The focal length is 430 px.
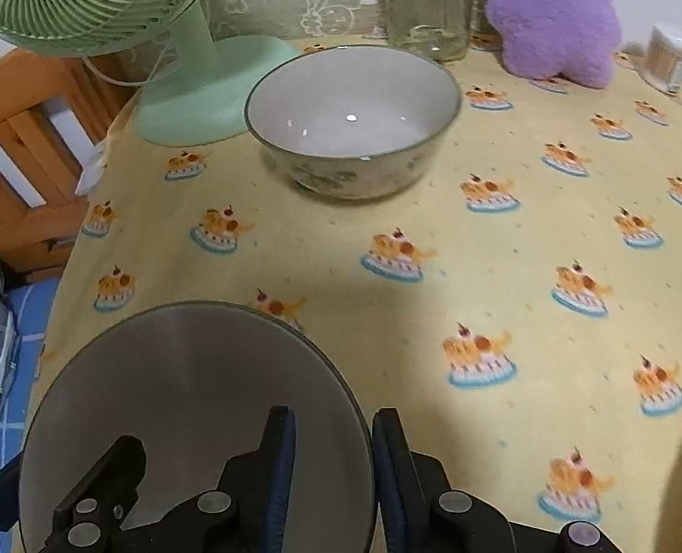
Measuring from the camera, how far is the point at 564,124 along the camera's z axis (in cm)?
30.9

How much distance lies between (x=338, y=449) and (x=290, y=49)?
0.375 metres

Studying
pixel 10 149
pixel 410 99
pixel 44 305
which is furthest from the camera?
pixel 44 305

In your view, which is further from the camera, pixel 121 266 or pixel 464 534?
pixel 121 266

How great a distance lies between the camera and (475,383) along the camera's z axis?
0.670 feet

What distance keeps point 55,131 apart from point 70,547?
616 millimetres

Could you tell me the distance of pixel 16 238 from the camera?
2.087 ft

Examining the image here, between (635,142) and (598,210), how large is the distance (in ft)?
0.376

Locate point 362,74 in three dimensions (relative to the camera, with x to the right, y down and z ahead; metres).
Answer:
(0.015, -0.139, 0.269)

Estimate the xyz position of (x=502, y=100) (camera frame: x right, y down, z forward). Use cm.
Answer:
(13.9, -15.5, 32.8)

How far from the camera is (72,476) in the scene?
0.398 ft

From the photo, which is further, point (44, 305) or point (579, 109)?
point (44, 305)

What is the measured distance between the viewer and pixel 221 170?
307 mm

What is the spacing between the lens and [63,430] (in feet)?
0.418

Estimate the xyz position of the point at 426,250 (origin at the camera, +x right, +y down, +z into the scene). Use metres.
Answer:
(0.051, -0.016, 0.250)

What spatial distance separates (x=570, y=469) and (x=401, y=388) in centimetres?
9.8

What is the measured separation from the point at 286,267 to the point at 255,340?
0.397 ft

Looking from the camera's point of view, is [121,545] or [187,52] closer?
[121,545]

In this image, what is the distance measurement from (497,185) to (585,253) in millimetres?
75

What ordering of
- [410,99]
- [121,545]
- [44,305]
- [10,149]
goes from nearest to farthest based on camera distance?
[121,545] < [410,99] < [10,149] < [44,305]

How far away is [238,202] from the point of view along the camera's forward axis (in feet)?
0.939

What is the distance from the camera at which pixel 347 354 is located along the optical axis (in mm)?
219

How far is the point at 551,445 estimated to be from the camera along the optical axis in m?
0.182
